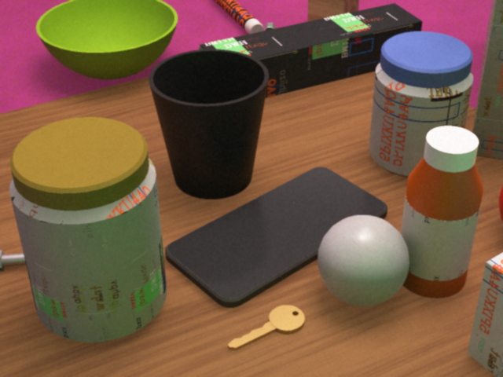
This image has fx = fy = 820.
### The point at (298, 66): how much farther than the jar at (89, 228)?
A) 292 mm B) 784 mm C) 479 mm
A

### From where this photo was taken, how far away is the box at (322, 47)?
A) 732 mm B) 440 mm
A

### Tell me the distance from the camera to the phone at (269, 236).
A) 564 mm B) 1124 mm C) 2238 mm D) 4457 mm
A

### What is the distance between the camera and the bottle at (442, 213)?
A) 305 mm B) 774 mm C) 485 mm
C

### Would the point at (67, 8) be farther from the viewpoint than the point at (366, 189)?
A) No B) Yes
B

